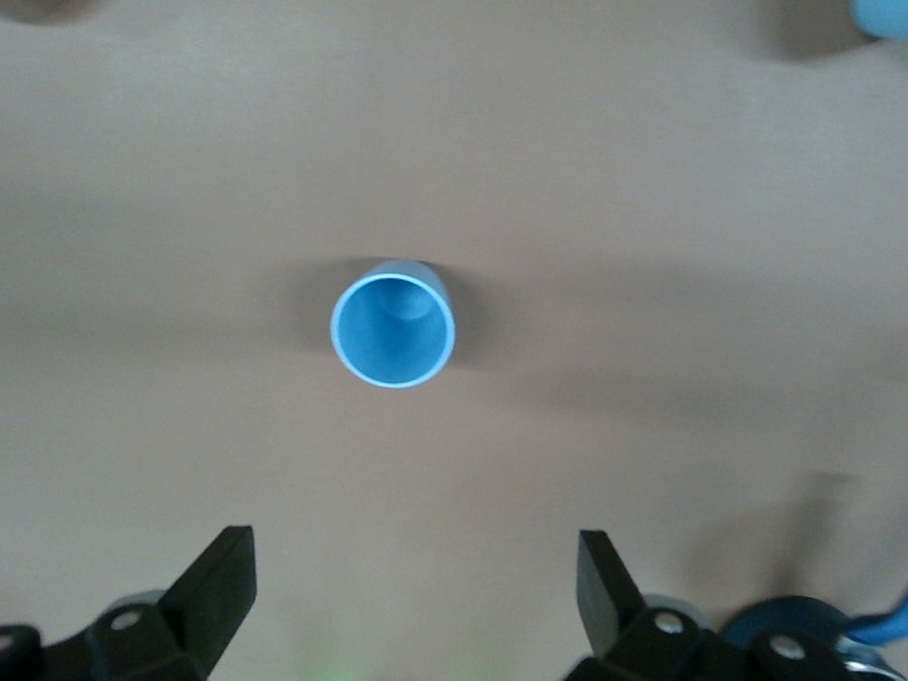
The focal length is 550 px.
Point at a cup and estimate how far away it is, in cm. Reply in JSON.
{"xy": [392, 319], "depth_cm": 45.4}
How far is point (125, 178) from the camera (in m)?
0.426
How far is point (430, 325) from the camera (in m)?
0.438
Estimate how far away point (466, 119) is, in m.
0.411
